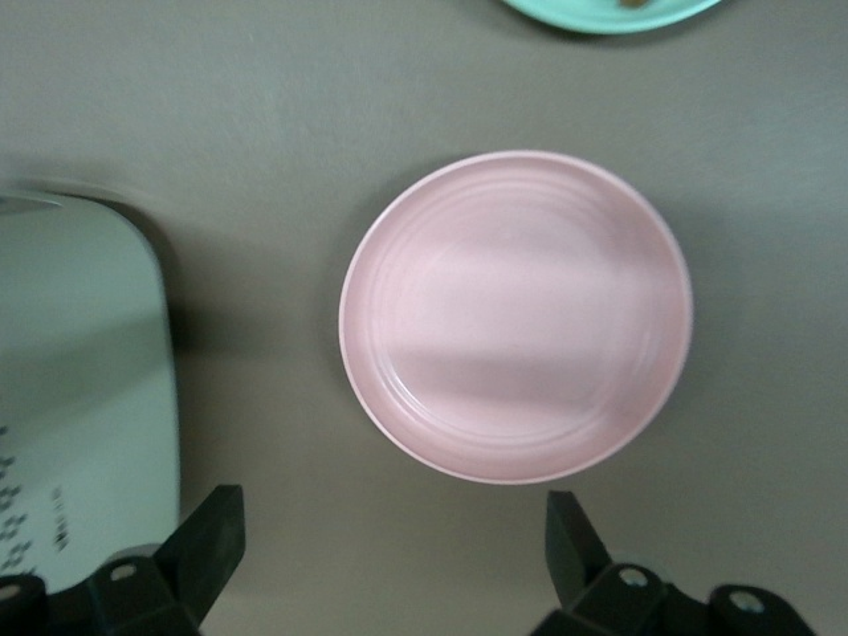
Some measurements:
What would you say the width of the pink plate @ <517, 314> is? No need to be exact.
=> About 20 cm, judging by the image.
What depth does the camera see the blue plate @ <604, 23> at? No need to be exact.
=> The camera is 25 cm from the blue plate @ <604, 23>.
